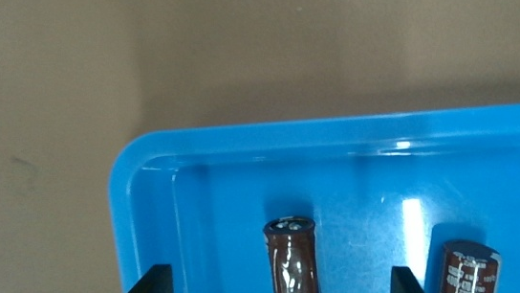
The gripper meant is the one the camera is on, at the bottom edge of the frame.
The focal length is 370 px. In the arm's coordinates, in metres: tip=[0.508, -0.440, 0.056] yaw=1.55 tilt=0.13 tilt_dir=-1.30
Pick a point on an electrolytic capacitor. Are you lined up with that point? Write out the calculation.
Electrolytic capacitor: pixel (294, 276)
Going straight down, the gripper lands at: (294, 252)
Error right in the image ≈ 0.000 m
Error up in the image ≈ -0.014 m
Image right, in the arm's axes = (cos(yaw), sin(yaw)) = (cos(1.55), sin(1.55)) = (0.021, 1.000)
Image up, in the arm's axes = (-sin(yaw), cos(yaw)) = (-1.000, 0.021)
Move = error right · image right + error up · image up = 0.000 · (0.021, 1.000) + (-0.014) · (-1.000, 0.021) = (0.014, 0.000) m
New position = tip + move = (0.508, -0.440) + (0.014, 0.000) = (0.522, -0.440) m
Distance to move = √(0.014² + 0.000²) = 0.014 m
Lined up (within 0.02 m)? 0.014 < 0.02, so yes
